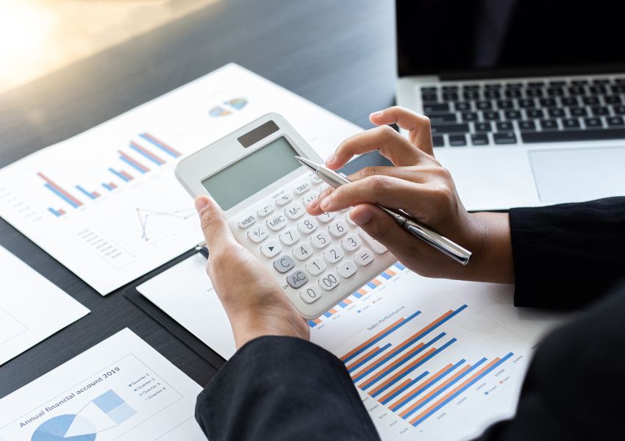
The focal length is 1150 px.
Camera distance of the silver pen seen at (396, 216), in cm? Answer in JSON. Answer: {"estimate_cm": 79.2}
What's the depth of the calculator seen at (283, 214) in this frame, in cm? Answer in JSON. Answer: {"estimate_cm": 83.2}
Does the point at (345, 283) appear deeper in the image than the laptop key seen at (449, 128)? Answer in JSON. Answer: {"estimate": false}
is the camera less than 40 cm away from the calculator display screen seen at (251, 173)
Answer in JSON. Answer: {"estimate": false}
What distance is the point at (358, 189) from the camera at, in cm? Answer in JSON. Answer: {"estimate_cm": 78.1}
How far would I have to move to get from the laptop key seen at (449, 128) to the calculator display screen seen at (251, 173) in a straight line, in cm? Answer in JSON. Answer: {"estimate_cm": 22.0}
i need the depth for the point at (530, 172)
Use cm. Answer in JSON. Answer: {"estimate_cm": 95.1}
